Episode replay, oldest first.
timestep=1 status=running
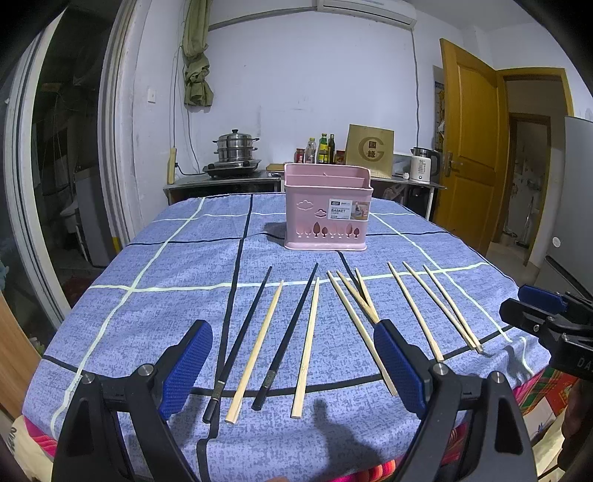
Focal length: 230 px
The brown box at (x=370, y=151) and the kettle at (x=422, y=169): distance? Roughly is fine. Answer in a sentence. Measured point to point, the brown box at (x=370, y=151) and the kettle at (x=422, y=169) are 38 centimetres apart.
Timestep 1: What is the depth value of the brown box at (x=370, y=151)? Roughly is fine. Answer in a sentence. Along the camera's viewing axis, the brown box at (x=370, y=151) is 119 centimetres out.
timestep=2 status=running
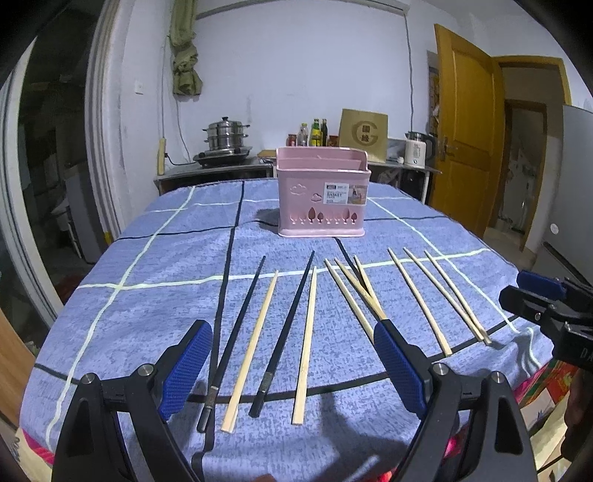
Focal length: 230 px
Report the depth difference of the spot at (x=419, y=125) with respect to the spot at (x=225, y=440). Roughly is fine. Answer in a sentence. The range offset of the spot at (x=419, y=125) beyond the spot at (x=225, y=440) is 136 centimetres.
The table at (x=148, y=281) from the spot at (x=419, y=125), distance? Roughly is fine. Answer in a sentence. The straight-line distance between the table at (x=148, y=281) and the spot at (x=419, y=125) is 209 centimetres.
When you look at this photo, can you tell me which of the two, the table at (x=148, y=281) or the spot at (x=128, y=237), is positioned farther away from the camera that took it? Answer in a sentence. Between the table at (x=148, y=281) and the spot at (x=128, y=237), the more distant from the lens is the spot at (x=128, y=237).
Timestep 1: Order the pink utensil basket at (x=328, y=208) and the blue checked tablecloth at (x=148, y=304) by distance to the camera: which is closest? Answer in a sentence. Depth-wise, of the pink utensil basket at (x=328, y=208) and the blue checked tablecloth at (x=148, y=304), the nearer is the blue checked tablecloth.
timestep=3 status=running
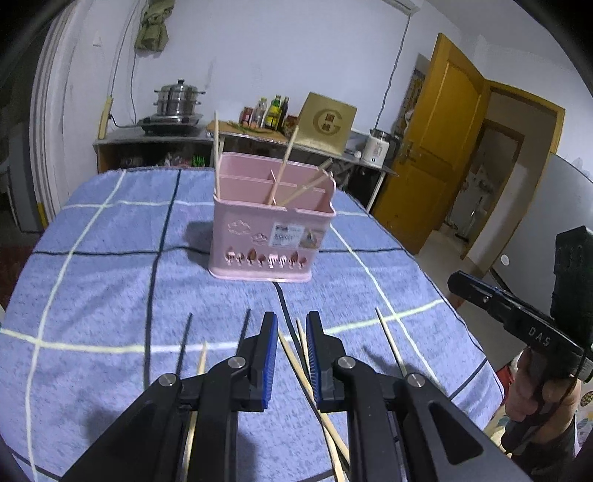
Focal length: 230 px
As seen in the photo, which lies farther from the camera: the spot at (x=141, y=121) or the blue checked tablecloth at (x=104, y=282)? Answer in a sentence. Out of the spot at (x=141, y=121) and the blue checked tablecloth at (x=104, y=282), the one further from the camera is the spot at (x=141, y=121).
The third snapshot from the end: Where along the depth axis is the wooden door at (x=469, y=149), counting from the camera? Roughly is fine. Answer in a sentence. The image puts the wooden door at (x=469, y=149) at a depth of 118 centimetres.
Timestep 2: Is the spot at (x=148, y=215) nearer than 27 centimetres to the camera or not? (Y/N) N
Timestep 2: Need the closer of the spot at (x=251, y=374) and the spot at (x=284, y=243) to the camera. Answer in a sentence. Between the spot at (x=251, y=374) and the spot at (x=284, y=243), the one closer to the camera is the spot at (x=251, y=374).
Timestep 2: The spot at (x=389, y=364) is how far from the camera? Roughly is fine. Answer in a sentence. From the lens, the spot at (x=389, y=364) is about 9 centimetres away.
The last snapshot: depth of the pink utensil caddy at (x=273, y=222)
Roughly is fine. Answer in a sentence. In camera coordinates, the pink utensil caddy at (x=273, y=222) has a depth of 26 centimetres.
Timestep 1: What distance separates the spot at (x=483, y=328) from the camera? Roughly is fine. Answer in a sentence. From where the picture was taken, the spot at (x=483, y=328) is about 20 centimetres away.
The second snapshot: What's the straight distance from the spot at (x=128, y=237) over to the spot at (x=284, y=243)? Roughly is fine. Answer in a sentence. Going straight from the spot at (x=128, y=237) to the spot at (x=284, y=243) covers 33 centimetres.
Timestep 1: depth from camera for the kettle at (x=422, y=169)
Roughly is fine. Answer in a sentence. The scene depth at the kettle at (x=422, y=169) is 122 centimetres.
